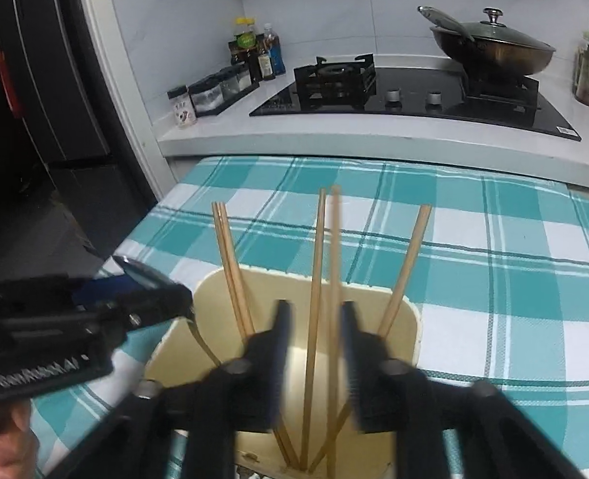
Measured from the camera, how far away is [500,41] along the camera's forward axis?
386mm

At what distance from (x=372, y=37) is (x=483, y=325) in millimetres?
959

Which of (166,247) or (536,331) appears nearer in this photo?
(536,331)

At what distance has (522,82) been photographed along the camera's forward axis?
1.537 feet

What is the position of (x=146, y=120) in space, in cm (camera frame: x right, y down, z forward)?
(-38.8, -30.1, 66.4)

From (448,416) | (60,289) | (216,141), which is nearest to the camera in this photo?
(448,416)

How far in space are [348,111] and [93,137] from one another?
755 millimetres

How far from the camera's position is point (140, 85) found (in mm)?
616

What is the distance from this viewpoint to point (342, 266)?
36.6 centimetres

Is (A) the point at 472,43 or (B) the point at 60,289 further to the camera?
(A) the point at 472,43

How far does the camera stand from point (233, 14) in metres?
0.846

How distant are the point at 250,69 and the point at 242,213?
2.195ft

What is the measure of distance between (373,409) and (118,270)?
1.634 ft

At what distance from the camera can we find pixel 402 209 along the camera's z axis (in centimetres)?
41.6

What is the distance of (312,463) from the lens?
199 mm

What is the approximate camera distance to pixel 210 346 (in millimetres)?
225

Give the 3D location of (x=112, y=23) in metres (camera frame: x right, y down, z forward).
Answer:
(-0.443, -0.500, 0.470)

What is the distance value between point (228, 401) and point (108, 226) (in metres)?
1.325

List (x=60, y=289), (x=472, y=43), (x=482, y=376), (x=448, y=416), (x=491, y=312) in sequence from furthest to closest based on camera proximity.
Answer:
(x=472, y=43), (x=491, y=312), (x=482, y=376), (x=60, y=289), (x=448, y=416)

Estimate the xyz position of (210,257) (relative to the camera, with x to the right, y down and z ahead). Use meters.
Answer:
(-0.123, 0.027, 0.425)

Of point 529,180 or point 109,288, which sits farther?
point 529,180

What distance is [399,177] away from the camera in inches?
18.39

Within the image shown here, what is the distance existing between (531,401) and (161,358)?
1.060ft
